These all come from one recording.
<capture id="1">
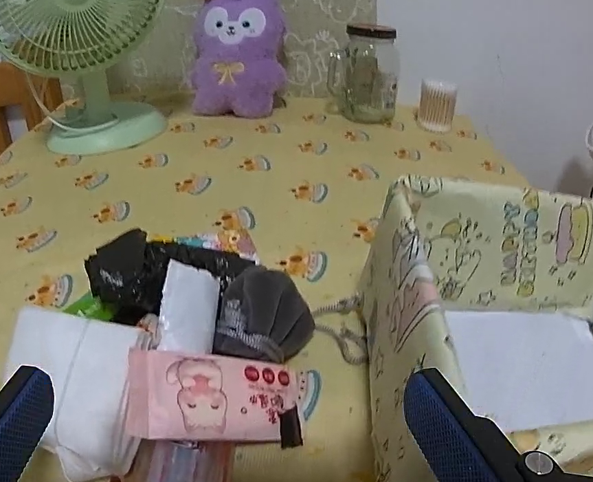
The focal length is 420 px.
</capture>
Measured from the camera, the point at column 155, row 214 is 0.37 meters away.
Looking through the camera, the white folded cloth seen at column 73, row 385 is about 0.17 meters away.
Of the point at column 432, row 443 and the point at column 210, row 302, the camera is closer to the point at column 432, row 443.
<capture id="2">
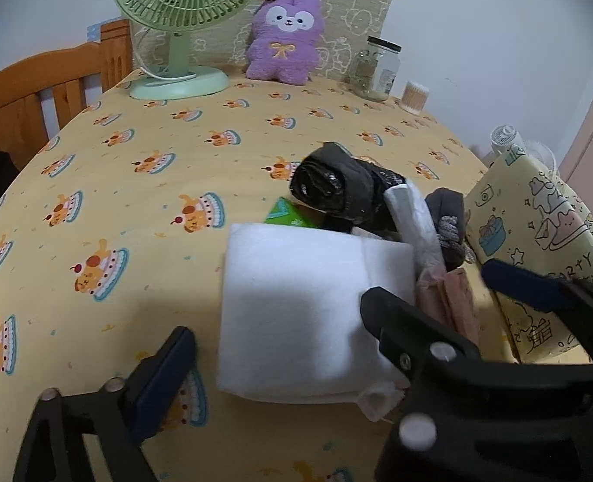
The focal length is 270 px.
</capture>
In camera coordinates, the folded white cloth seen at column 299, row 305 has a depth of 0.10 meters.
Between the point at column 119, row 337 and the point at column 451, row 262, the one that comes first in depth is the point at column 119, row 337.
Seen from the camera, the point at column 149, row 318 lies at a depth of 0.11 meters.
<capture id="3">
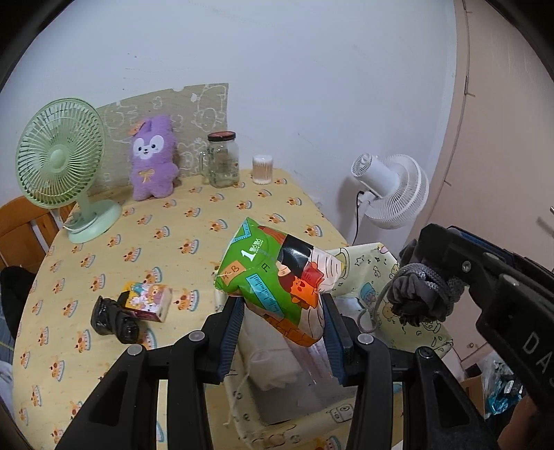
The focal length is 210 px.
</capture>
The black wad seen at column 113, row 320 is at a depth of 0.18 meters.
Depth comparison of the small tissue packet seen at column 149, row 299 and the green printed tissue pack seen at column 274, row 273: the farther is the small tissue packet.
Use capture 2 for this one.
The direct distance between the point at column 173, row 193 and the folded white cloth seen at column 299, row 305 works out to 0.14 meters.
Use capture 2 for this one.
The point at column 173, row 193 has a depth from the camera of 0.18 meters.
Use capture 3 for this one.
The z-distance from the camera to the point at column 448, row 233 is 0.08 meters.
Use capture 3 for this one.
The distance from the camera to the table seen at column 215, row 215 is 0.44 meters.
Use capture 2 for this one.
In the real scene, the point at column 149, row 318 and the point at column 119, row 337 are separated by 0.02 meters, point to point.
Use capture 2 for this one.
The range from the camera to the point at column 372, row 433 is 0.10 meters.
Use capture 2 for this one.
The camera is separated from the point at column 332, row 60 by 0.52 meters.
